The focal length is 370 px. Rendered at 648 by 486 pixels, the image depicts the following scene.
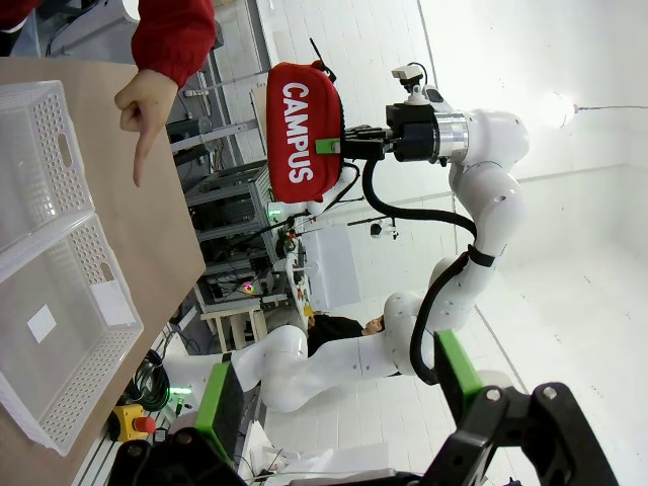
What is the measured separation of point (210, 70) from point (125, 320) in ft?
12.820

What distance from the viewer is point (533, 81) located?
138.47 inches

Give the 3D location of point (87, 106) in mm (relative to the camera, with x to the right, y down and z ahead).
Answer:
(-450, -268, 559)

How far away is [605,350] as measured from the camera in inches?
102.75

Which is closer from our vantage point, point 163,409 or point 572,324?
point 163,409

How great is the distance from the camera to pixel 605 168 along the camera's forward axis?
3740 mm

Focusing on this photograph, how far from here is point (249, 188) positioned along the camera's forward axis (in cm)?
232.9

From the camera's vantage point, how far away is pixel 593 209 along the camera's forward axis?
13.022ft

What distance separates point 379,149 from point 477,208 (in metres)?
0.173

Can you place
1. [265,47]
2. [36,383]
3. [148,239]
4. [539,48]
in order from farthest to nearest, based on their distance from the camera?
[539,48]
[265,47]
[148,239]
[36,383]

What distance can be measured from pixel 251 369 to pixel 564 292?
4.002 metres

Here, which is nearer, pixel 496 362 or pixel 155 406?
pixel 155 406

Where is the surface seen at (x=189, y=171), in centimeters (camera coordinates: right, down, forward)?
(-111.8, -63.3, 286.5)

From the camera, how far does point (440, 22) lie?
3.405 m

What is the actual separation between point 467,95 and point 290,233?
2672 millimetres

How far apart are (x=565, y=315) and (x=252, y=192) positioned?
330.7cm

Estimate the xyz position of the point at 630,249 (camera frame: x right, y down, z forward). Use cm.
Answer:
(413.4, 2.0, 375.5)

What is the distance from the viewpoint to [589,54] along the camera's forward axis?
10.600ft

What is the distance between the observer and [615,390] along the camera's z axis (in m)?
2.186

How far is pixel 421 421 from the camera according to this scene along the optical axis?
2.602 m

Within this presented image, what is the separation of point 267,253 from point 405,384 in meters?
1.660

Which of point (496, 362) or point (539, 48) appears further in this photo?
point (539, 48)

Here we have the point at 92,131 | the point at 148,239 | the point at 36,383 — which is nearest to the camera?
the point at 36,383
